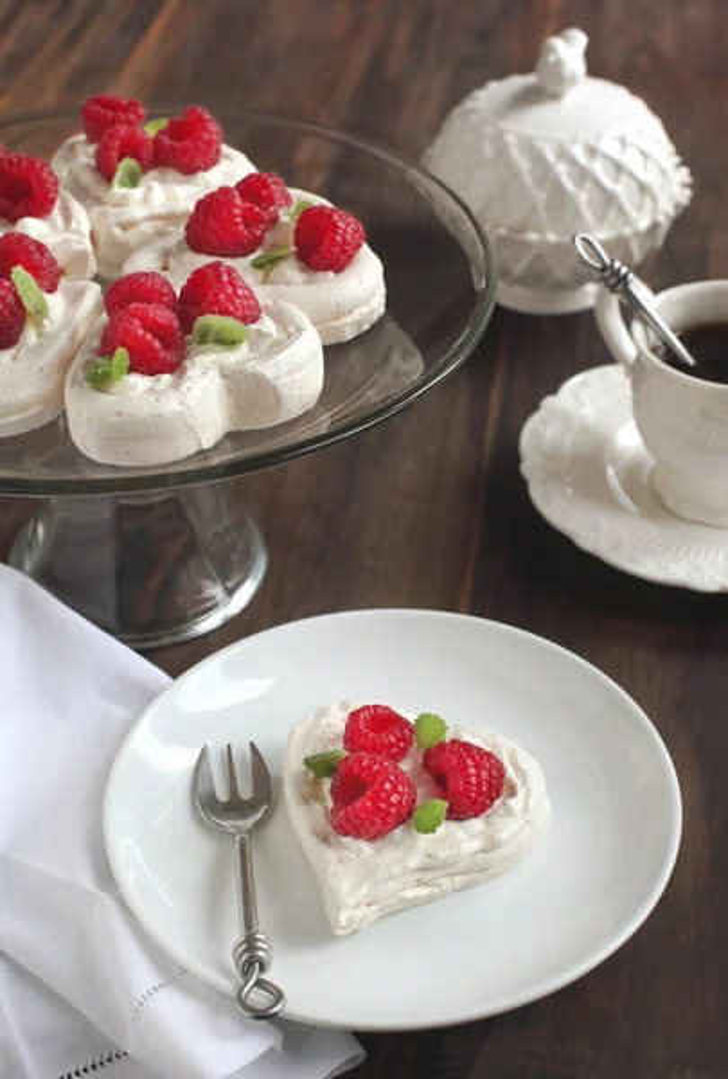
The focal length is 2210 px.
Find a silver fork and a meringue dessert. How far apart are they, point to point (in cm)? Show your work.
Silver fork: pixel (241, 826), depth ≈ 81.1 cm
Meringue dessert: pixel (405, 808), depth ≈ 77.8 cm
Offset in the image plane ≈ 6.0 cm
Depth offset = 81.1 - 77.8 = 3.3 cm
Straight-line distance = sqrt(offset in the image plane^2 + depth offset^2) = sqrt(6.0^2 + 3.3^2) = 6.8 cm
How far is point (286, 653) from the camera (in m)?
0.88
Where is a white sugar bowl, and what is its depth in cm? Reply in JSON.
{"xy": [559, 173], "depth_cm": 109.7}
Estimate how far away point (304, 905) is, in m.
0.79
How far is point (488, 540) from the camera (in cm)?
98.8
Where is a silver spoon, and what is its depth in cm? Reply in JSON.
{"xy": [628, 292], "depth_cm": 97.7}
